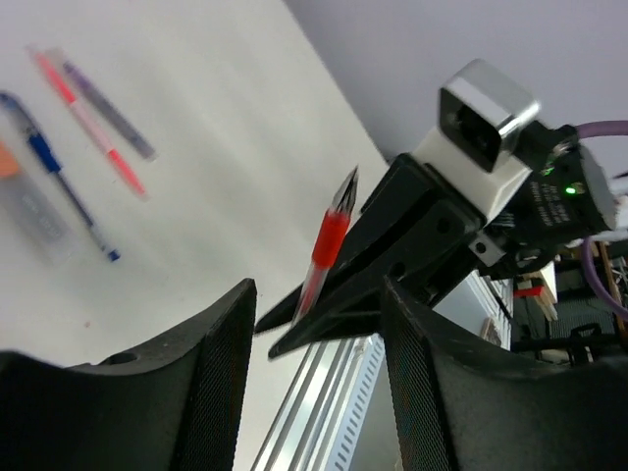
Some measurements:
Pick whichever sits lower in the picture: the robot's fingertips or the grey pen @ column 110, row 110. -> the robot's fingertips
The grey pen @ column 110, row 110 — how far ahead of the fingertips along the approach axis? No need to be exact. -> 9 in
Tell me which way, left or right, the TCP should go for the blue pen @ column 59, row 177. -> left
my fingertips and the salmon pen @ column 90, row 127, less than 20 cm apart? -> no
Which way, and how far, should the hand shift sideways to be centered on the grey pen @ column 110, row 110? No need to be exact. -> 7 in to the left
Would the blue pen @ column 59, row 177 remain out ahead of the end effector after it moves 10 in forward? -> no
